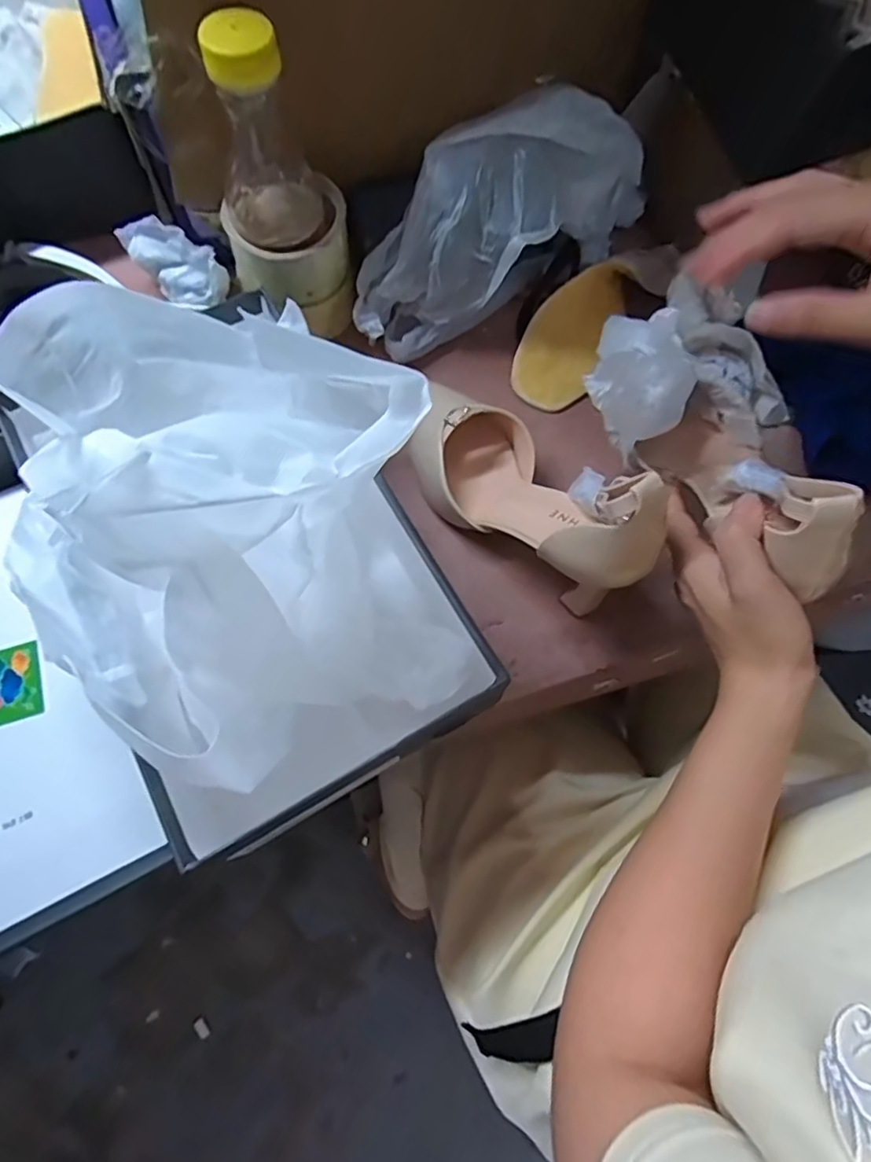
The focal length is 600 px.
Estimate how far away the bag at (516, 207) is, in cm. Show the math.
Opposite edges: (354, 305), (642, 148)
Physical size ≈ 23.8 cm
Apparent size = sqrt((642 - 354)^2 + (305 - 148)^2) = 328 px
Distance from the camera = focal length * physical size / apparent size = 600 * 23.8 / 328 = 43.5 cm
